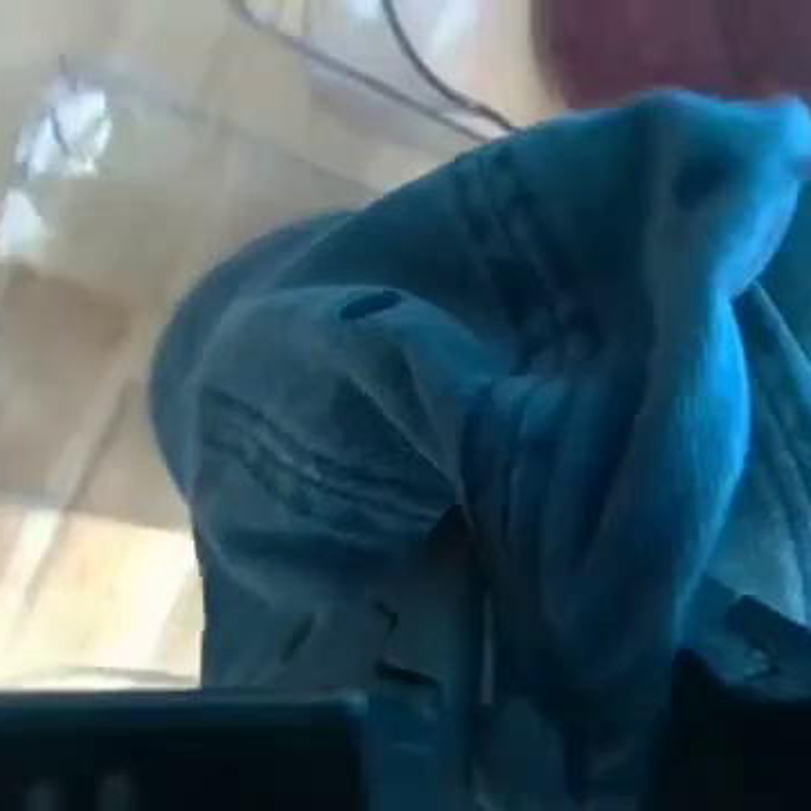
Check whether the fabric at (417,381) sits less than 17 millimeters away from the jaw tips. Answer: No
